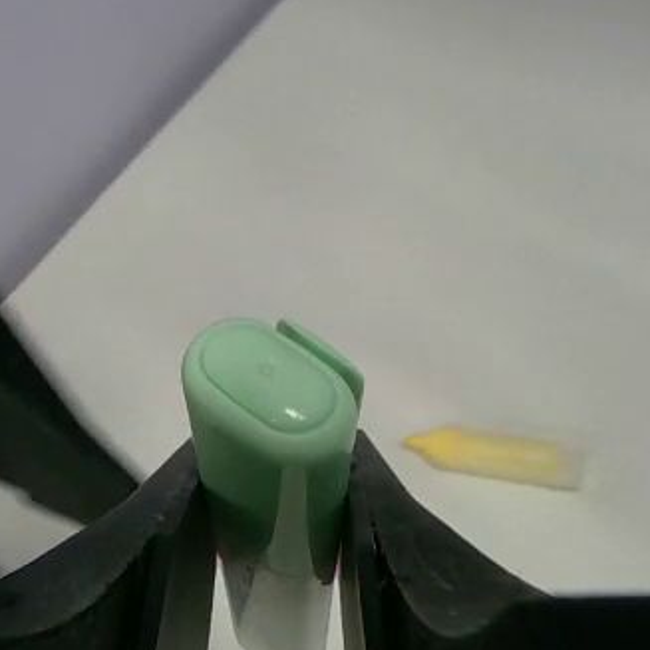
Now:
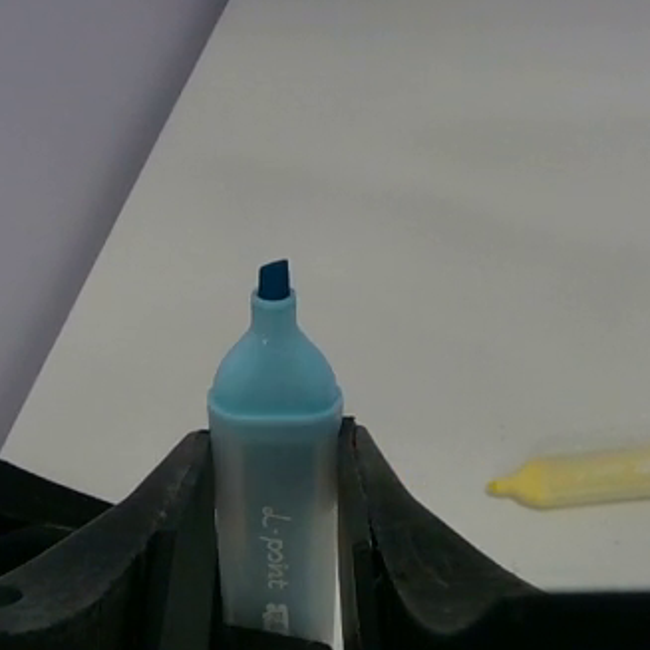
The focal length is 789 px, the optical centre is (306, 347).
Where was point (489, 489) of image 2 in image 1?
[405, 442]
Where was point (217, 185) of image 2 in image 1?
[260, 124]
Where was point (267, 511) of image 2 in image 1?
moved
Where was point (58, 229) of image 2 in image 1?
[111, 121]
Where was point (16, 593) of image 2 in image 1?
on the gripper
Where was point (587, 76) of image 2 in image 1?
[598, 125]
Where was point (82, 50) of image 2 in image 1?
out of view
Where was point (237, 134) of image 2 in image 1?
[291, 83]
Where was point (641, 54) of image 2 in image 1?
[647, 120]
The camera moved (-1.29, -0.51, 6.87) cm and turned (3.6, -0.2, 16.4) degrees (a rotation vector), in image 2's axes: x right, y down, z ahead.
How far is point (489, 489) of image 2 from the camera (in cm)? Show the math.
Match in image 1: (405, 442)
Lens distortion: small
Without the rotation = (405, 442) rotated by (-3.6, 0.2, -16.4) degrees = (439, 459)
Disparity in x = 439 - 489 = -50 px
Pixels from centre = 439 - 306 = 133 px
Depth = (focal length * move right - pixels from centre * move ahead) / disparity = (789 * (-1.29) - 133 * 6.87) / (-50) = (-1017.81 - 913.71) / (-50) = -1931.52 / (-50) = 38.6 cm
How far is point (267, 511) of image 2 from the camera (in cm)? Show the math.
Match in image 1: it moved, so can't triangulate
Depth ~ 14.0 cm
